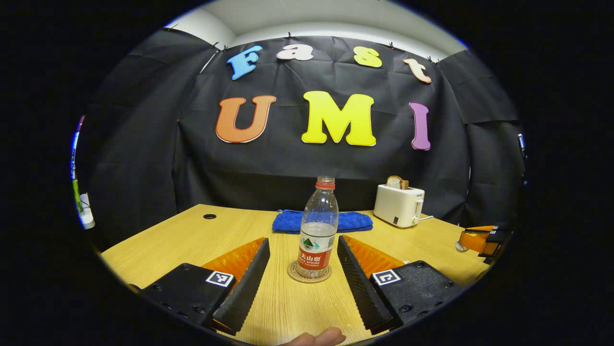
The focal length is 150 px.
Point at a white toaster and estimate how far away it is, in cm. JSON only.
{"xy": [397, 209], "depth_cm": 46.3}
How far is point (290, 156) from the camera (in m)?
0.608
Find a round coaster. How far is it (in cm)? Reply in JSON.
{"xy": [295, 275], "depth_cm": 22.2}
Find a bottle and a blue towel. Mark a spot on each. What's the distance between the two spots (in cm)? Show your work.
Bottle: pixel (320, 213), depth ≈ 20.3 cm
Blue towel: pixel (355, 221), depth ≈ 45.7 cm
Gap in the image plane ≈ 17.6 cm
Depth gap = 45.7 − 20.3 = 25.4 cm
Distance = √(gap in the image plane² + depth gap²) = √(17.6² + 25.4²) = 30.9 cm
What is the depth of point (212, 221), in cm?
43.2
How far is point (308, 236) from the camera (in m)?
0.206
